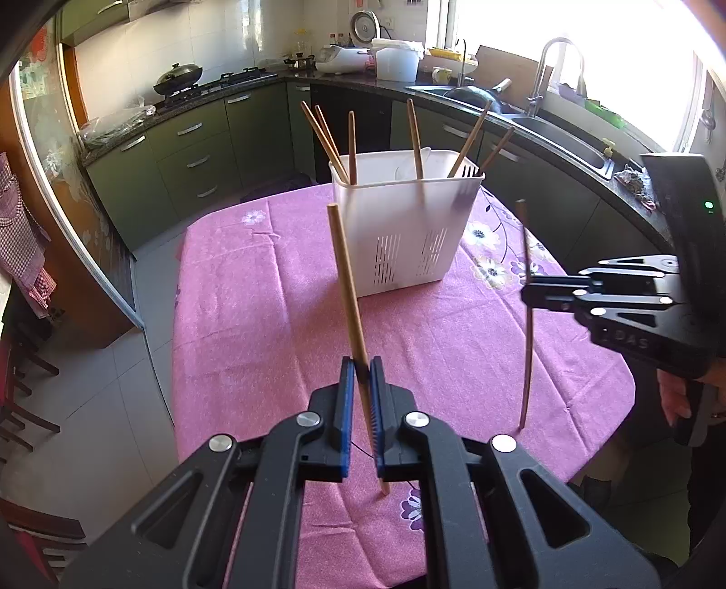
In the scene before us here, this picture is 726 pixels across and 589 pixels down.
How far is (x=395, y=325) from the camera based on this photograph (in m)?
0.317

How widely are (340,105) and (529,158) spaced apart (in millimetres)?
910

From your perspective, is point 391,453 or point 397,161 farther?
point 397,161

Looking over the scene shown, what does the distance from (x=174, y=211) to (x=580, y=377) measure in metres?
1.937

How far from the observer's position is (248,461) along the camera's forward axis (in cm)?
6.5

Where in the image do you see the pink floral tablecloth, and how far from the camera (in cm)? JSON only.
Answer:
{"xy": [254, 326], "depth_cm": 31.3}

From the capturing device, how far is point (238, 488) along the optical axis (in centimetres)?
5.9

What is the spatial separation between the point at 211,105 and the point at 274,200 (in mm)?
1264

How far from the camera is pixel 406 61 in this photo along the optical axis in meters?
0.915

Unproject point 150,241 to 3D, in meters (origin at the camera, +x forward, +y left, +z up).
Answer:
(1.391, 1.339, 0.358)

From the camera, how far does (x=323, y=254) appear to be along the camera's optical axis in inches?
15.13

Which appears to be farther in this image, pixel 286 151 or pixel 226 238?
pixel 286 151

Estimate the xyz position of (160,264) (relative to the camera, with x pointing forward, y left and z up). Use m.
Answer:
(1.362, 1.197, 0.201)

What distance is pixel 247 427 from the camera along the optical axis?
241 mm

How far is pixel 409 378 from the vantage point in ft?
0.914

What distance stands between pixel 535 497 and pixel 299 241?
40.2cm

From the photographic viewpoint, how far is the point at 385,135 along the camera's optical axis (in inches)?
40.10

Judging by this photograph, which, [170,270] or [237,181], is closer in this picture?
[170,270]

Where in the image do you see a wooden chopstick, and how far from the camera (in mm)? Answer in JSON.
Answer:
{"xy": [346, 281], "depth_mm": 128}
